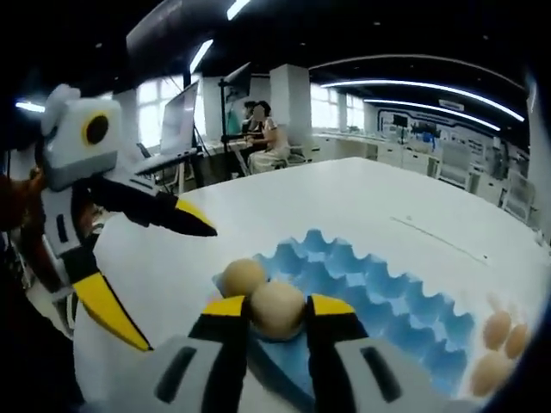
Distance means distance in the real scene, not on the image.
The distance separating the spot at 306,249 and the spot at 386,282 is roughly 11cm.
The Euclidean distance from the spot at 170,86 to the spot at 252,244 measures 455cm.
Comparing the spot at 170,86 with the spot at 306,249, the object at greater depth is the spot at 170,86.
The actual distance between the spot at 126,268 and the spot at 188,278 is close to 12cm.
